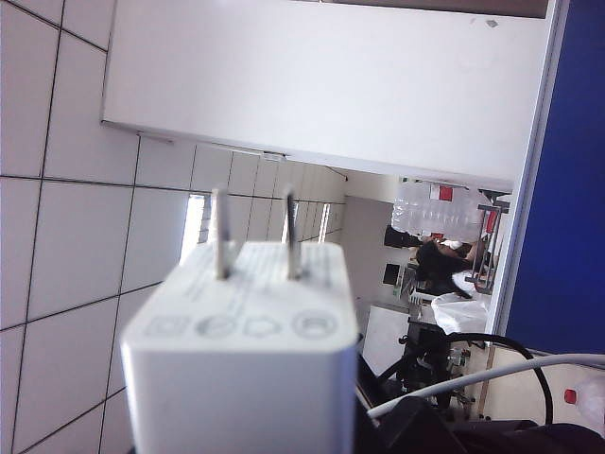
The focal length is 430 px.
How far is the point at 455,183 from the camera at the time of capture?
6.392 feet

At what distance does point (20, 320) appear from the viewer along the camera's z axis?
1.874 meters

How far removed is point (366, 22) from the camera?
1.838 m

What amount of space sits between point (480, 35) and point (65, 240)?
204.1 centimetres

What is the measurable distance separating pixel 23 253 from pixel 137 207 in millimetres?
742

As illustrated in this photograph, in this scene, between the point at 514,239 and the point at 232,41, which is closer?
the point at 514,239

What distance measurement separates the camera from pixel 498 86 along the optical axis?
1720mm

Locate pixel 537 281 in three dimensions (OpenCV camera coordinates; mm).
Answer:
(346, 84, 651)

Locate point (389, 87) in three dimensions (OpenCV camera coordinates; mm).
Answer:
(346, -582, 1816)

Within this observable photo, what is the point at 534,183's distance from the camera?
658 mm

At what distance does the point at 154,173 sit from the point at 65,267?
0.779 meters

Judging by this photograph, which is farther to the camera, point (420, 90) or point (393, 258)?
point (393, 258)

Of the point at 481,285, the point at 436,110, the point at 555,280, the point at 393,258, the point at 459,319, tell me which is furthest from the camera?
the point at 393,258

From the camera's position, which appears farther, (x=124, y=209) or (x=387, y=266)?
(x=387, y=266)

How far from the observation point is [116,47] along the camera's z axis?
211.2 centimetres

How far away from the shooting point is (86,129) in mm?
2040

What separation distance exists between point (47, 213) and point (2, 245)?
243 millimetres

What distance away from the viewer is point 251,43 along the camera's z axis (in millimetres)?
1953

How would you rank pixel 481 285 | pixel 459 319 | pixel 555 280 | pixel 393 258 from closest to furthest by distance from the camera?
pixel 555 280
pixel 481 285
pixel 459 319
pixel 393 258

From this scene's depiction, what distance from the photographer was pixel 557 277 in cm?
64.4

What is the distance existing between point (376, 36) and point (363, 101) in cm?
27.6

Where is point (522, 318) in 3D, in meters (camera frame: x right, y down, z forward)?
(0.325, 0.141, 0.656)

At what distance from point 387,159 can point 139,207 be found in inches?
59.21
